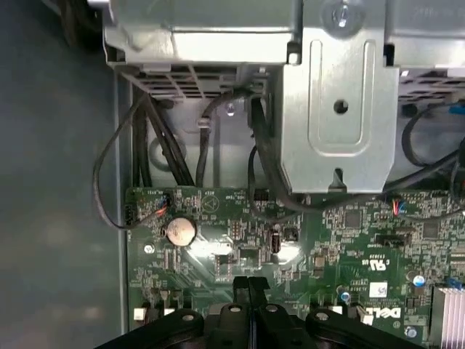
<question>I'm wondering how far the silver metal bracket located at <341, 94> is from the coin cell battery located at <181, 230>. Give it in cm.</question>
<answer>Around 13.7 cm.</answer>
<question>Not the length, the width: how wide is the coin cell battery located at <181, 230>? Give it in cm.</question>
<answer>About 2.1 cm across.</answer>
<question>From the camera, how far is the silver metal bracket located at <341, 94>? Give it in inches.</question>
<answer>Looks like 4.7 in.</answer>
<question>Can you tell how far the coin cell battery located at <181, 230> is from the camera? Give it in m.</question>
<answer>Somewhere near 0.203 m.</answer>
